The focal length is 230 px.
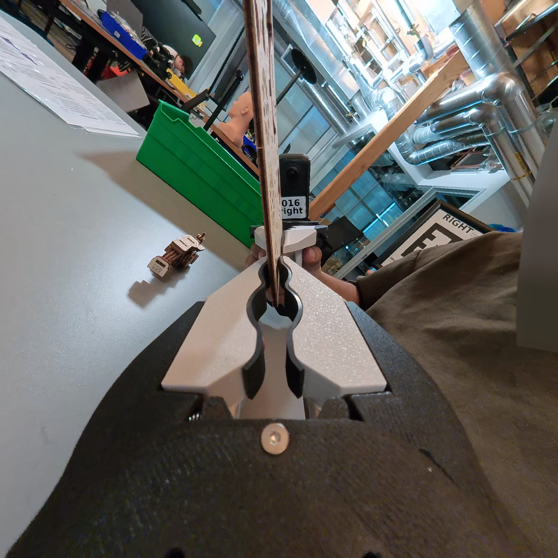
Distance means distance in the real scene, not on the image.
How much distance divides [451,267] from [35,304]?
1.490 feet

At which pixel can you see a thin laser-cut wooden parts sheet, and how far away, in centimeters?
(266,120), 9.4 centimeters

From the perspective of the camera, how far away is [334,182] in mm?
2749

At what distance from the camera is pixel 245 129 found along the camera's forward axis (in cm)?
158.9

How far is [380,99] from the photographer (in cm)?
339.5

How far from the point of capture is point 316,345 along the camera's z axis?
7.6 centimetres

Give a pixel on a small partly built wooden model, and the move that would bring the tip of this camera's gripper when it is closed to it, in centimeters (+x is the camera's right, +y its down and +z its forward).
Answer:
(178,255), offset (-9.9, -0.9, 7.9)

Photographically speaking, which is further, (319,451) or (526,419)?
(526,419)

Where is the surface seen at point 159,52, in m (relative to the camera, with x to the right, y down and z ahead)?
(-1.390, -2.629, 2.714)

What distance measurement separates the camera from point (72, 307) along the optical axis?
153 mm

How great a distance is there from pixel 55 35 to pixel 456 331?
4641 mm

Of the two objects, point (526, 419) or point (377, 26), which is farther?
point (377, 26)

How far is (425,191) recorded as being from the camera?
3.947 metres

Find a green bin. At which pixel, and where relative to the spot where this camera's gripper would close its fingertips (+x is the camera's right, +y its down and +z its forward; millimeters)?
(199, 178), offset (-145, -169, 275)

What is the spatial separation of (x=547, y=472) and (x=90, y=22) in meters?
2.863

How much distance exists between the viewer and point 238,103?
150.6 cm

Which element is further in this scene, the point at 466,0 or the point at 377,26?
the point at 377,26

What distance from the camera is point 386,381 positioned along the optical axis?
6.6 cm

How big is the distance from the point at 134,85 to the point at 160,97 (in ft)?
2.186

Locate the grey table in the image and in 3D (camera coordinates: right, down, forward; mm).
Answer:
(75, 226), at (-176, -45, 203)

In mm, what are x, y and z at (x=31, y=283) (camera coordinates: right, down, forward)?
(-154, 3, 146)
